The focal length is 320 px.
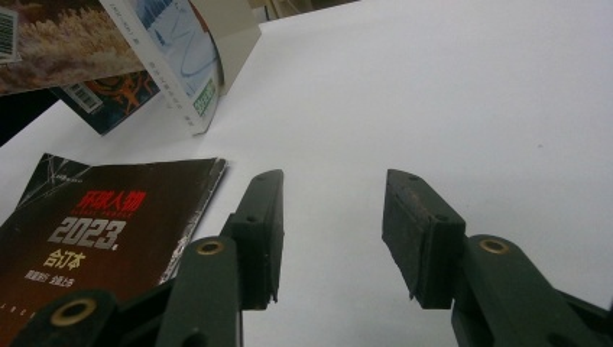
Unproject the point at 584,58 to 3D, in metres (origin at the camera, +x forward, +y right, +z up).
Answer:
(0.194, 0.173, 0.072)

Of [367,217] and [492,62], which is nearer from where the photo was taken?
[367,217]

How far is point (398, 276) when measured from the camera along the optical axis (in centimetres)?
14.4

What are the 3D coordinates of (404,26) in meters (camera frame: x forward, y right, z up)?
(0.294, 0.092, 0.138)

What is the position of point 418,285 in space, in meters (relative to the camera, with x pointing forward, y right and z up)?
(0.078, 0.028, -0.028)

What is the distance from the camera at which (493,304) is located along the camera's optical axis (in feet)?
0.18

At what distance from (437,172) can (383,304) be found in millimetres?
79

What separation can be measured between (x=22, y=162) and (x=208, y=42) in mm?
300

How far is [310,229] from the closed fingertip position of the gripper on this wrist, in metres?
0.07

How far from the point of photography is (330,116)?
0.789 ft

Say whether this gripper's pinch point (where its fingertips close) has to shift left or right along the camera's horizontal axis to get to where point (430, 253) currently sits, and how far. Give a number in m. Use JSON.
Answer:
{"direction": "right", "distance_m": 0.020}

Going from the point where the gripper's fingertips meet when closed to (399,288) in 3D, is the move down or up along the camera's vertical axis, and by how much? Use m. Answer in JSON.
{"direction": "down", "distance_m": 0.045}

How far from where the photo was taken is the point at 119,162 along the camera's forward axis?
306 mm

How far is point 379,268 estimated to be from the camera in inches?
5.89

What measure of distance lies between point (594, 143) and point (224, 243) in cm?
18.4

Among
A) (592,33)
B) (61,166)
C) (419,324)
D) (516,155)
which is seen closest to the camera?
(419,324)

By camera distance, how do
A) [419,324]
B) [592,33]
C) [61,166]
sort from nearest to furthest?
[419,324]
[592,33]
[61,166]

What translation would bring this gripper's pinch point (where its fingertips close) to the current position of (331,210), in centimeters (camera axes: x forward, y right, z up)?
(6.9, 0.6, -1.4)

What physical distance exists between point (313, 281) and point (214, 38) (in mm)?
259

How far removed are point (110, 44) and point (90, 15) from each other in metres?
0.03

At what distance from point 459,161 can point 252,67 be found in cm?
25.1

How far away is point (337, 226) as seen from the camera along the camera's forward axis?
0.17 meters

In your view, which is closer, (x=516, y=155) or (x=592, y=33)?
(x=516, y=155)

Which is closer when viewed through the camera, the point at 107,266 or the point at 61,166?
the point at 107,266

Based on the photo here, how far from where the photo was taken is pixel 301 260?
0.17m

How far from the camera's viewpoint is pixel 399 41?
11.02 inches

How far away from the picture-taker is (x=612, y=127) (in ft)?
0.52
